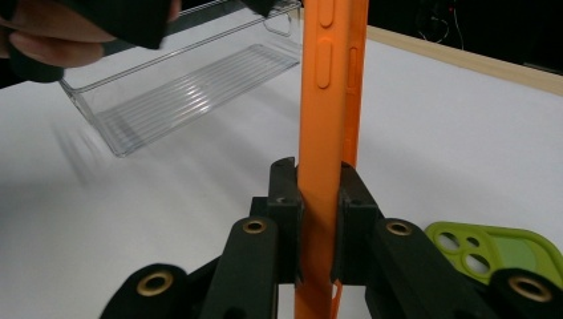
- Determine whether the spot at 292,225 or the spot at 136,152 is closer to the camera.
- The spot at 292,225
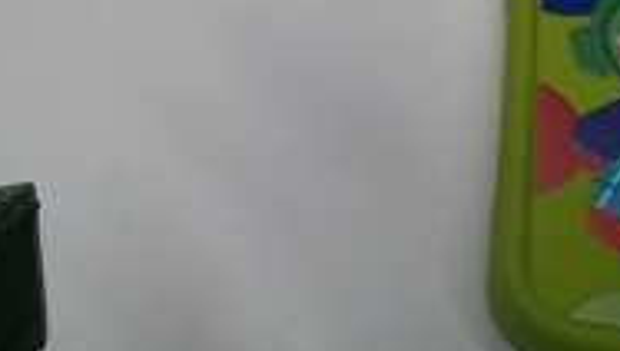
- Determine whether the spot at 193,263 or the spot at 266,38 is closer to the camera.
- The spot at 193,263
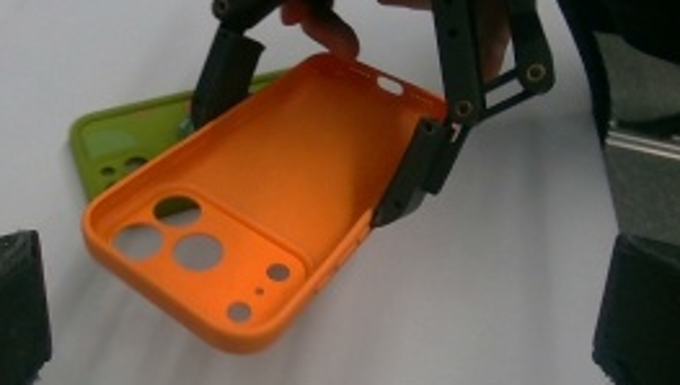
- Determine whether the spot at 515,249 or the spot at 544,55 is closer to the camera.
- The spot at 544,55
